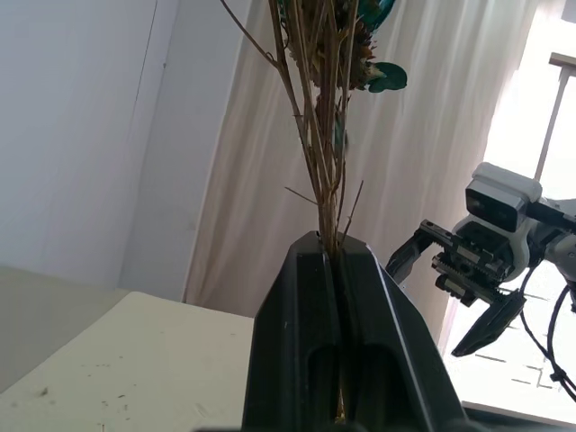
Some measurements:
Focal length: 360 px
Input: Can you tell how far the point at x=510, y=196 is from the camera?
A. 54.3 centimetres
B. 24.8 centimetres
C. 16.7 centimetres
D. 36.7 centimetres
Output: B
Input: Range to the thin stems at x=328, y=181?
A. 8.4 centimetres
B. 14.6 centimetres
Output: A
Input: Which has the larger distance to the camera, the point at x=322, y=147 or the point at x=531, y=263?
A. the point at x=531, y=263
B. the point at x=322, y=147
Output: A
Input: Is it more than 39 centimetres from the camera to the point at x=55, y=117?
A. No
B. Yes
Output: B
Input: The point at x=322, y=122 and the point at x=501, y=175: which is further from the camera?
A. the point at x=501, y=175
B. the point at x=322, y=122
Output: A
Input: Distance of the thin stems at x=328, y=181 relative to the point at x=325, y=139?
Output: 1.1 centimetres.
